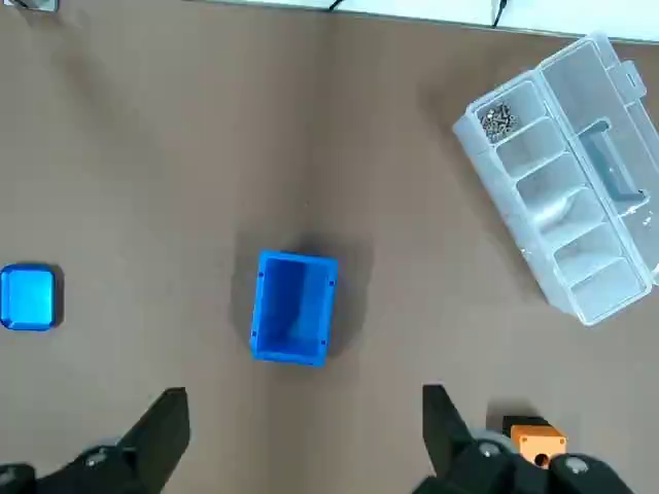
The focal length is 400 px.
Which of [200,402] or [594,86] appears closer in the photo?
[594,86]

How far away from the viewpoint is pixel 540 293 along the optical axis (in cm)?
65.5

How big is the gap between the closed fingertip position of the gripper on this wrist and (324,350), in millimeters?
449

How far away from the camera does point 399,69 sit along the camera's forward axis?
2.058ft

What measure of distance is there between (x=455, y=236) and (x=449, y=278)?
70 mm

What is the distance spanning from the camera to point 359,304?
0.658 meters

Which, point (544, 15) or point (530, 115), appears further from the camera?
point (544, 15)

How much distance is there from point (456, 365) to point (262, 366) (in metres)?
0.326

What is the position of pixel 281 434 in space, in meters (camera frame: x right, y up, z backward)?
(-0.084, -0.317, -0.675)

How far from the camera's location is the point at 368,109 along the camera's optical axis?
63.3 cm

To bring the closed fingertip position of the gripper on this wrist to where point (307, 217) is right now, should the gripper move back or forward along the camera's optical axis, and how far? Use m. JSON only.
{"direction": "forward", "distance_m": 0.492}

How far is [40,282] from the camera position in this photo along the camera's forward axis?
2.127ft

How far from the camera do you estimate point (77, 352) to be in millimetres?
668

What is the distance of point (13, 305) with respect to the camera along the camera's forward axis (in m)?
0.651

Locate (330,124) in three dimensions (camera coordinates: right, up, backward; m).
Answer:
(-0.001, 0.199, -0.635)

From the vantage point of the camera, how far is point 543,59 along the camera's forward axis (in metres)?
0.625

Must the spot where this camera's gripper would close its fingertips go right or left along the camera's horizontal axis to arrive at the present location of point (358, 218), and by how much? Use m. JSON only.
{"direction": "right", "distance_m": 0.054}

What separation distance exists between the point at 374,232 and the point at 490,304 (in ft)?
0.745

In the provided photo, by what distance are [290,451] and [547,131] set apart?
64.5 cm

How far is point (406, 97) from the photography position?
63.1cm

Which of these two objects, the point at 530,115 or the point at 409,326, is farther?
the point at 409,326

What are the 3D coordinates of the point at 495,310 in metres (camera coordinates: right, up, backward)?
(0.273, -0.102, -0.658)

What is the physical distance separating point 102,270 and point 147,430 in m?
0.638

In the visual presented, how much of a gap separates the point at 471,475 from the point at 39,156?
30.61 inches

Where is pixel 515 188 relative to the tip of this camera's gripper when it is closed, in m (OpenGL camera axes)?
(0.264, 0.138, -0.394)
